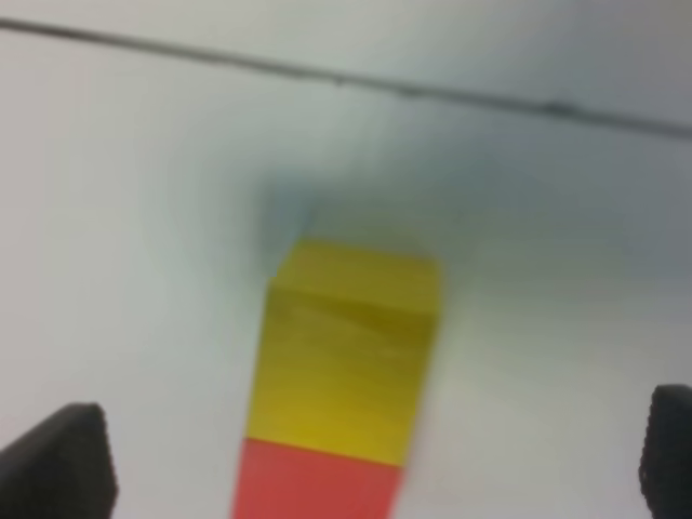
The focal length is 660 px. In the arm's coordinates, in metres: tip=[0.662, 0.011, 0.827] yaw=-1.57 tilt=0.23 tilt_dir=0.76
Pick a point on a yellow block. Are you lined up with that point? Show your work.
Yellow block: pixel (351, 314)
Spot straight below the gripper: (376, 359)
Offset right in the image ≈ -0.006 m
Offset up in the image ≈ 0.010 m
Image right, in the arm's axes = (cos(yaw), sin(yaw)) = (cos(-1.57), sin(-1.57)) = (0.001, -1.000)
Image up, in the arm's axes = (-sin(yaw), cos(yaw)) = (1.000, 0.001)
Move = offset right * image right + offset up * image up = -0.006 * (0.001, -1.000) + 0.010 * (1.000, 0.001) = (0.010, 0.006) m
Target = tip + move = (0.662, 0.011) + (0.010, 0.006) = (0.672, 0.017) m
Length of the move = sqrt(0.010^2 + 0.006^2) = 0.012 m
Lined up (within 0.02 m)? 0.012 < 0.02, so yes
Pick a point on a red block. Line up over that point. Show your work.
Red block: pixel (284, 481)
Spot straight below the gripper: (376, 359)
Offset right in the image ≈ -0.022 m
Offset up in the image ≈ -0.034 m
Image right, in the arm's axes = (cos(yaw), sin(yaw)) = (cos(-1.57), sin(-1.57)) = (0.001, -1.000)
Image up, in the arm's axes = (-sin(yaw), cos(yaw)) = (1.000, 0.001)
Move = offset right * image right + offset up * image up = -0.022 * (0.001, -1.000) + (-0.034) * (1.000, 0.001) = (-0.034, 0.022) m
Target = tip + move = (0.662, 0.011) + (-0.034, 0.022) = (0.628, 0.033) m
Length of the move = sqrt((-0.034)^2 + 0.022^2) = 0.040 m
Lined up before moving (within 0.02 m)? 0.040 >= 0.02, so no
